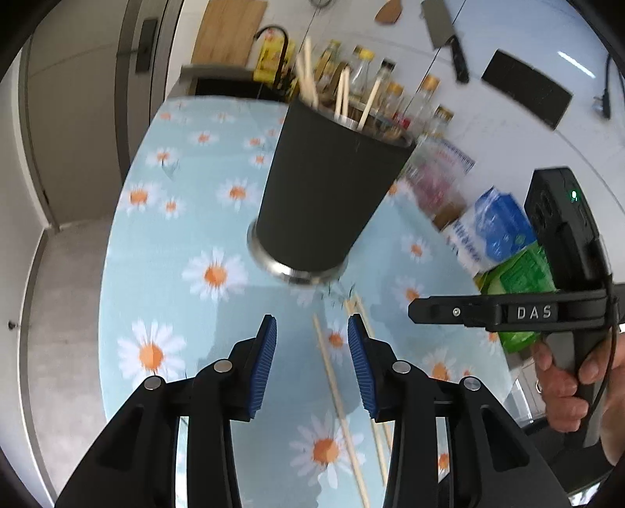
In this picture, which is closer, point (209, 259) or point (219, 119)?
point (209, 259)

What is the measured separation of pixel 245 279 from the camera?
229mm

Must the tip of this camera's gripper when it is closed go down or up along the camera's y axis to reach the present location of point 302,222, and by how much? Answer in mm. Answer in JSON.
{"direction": "up", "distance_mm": 67}

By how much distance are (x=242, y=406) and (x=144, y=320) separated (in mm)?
160

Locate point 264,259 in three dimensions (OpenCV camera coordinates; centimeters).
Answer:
(-5.0, -0.2, 24.3)

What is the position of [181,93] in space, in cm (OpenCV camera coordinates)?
(-41.3, -52.4, 53.3)

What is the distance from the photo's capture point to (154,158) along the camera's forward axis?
0.978 ft

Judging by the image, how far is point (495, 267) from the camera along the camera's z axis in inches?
12.68

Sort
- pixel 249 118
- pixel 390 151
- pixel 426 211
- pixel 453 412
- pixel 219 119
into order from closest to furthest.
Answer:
pixel 453 412 → pixel 390 151 → pixel 426 211 → pixel 219 119 → pixel 249 118

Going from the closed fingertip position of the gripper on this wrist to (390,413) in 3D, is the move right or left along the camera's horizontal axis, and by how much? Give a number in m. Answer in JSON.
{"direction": "right", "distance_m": 0.026}

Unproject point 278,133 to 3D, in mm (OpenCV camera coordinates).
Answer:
(-78, -282, 474)

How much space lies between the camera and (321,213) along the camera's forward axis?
7.32 inches

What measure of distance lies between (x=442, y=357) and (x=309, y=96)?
306 mm

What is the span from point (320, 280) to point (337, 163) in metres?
0.13

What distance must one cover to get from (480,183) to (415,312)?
35.3 centimetres

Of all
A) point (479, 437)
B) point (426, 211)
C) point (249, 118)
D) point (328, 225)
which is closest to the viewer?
point (479, 437)

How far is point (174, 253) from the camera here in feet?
0.71

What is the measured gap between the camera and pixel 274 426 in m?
0.15

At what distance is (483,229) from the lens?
1.011 feet

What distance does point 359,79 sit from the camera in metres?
0.43

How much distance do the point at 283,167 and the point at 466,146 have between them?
398mm

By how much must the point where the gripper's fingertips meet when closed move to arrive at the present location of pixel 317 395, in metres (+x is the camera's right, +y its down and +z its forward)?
(0.003, 0.077, 0.050)

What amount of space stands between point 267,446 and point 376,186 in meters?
0.22

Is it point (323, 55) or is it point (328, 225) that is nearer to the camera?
point (328, 225)

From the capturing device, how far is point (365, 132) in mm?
135

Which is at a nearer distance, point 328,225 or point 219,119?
point 328,225

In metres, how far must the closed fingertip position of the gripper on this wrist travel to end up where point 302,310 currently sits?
0.10
